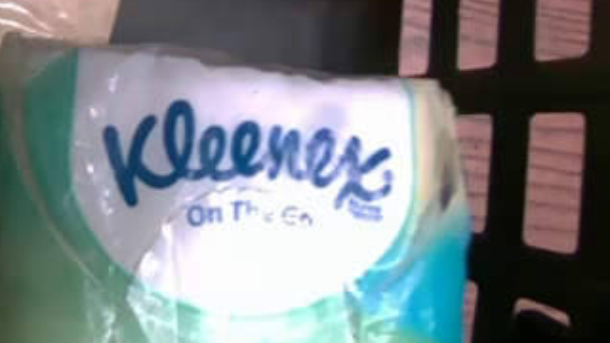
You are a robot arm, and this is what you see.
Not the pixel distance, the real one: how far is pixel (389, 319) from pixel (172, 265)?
24 mm.
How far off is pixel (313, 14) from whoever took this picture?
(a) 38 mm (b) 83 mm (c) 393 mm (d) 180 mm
(d)
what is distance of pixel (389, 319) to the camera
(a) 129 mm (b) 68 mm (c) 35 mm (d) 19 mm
(b)
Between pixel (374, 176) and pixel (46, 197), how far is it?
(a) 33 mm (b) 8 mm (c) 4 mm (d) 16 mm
(a)
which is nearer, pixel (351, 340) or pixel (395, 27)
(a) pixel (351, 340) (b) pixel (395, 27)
(a)
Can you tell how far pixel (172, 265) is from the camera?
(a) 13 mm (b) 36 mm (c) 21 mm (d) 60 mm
(d)
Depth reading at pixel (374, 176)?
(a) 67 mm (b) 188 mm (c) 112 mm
(a)
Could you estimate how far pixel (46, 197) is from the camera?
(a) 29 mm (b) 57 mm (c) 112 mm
(b)
